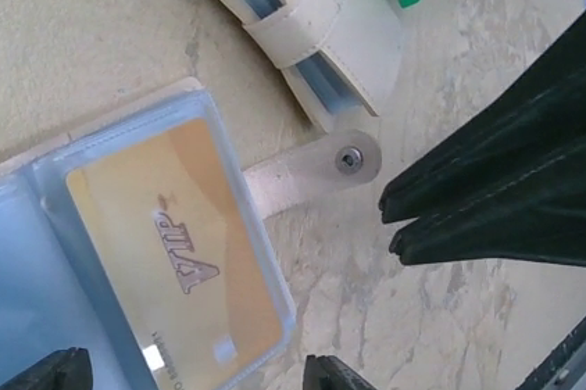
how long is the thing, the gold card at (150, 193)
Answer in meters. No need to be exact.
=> roughly 0.09 meters
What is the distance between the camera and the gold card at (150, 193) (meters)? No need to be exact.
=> roughly 0.19 meters
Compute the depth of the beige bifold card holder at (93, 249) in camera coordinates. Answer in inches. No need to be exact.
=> roughly 7 inches
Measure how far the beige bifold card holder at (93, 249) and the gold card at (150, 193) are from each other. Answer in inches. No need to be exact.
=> roughly 1 inch
